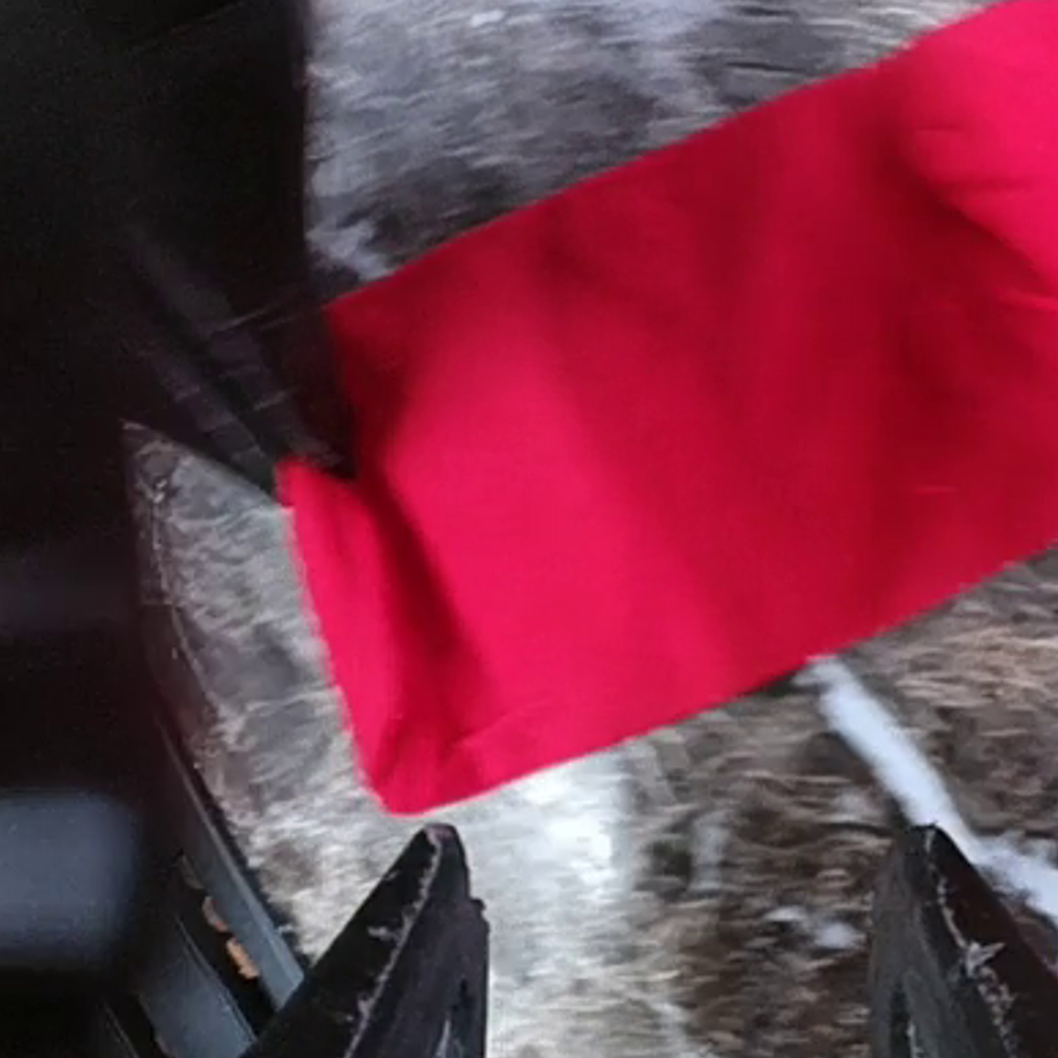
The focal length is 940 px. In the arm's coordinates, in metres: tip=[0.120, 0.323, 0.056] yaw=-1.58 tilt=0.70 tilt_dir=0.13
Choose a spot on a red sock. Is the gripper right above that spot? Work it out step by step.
Red sock: at (747, 397)
Where the gripper would land: (722, 797)
Error right in the image ≈ 0.004 m
Error up in the image ≈ 0.055 m
Image right, in the arm's axes = (cos(yaw), sin(yaw)) = (cos(-1.58), sin(-1.58)) = (-0.009, -1.000)
Image up, in the arm's axes = (-sin(yaw), cos(yaw)) = (1.000, -0.009)
Move = error right · image right + error up · image up = 0.004 · (-0.009, -1.000) + 0.055 · (1.000, -0.009) = (0.055, -0.004) m
Goal = tip + move = (0.120, 0.323) + (0.055, -0.004) = (0.175, 0.319) m
Length of the move = √(0.055² + (-0.004)²) = 0.055 m
Lined up (within 0.02 m)? 0.055 ≥ 0.02, so no
